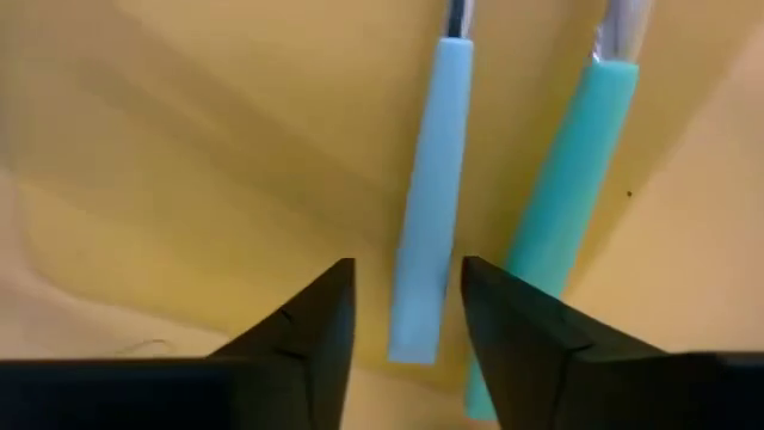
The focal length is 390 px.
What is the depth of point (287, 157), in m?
0.104
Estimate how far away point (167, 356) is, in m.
0.141
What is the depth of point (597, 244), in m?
0.109
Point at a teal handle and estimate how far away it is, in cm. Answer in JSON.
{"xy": [572, 179], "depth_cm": 8.6}
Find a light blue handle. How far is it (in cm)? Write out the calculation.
Position in the image: (430, 203)
Opposite edges: (411, 178), (459, 184)
Size in the image = √((459 - 411)² + (184 - 178)²) = 48 px
True size ≈ 1.2 cm
Distance = focal length · true size / size in the image = 390 · 1.2 / 48 = 9.8 cm
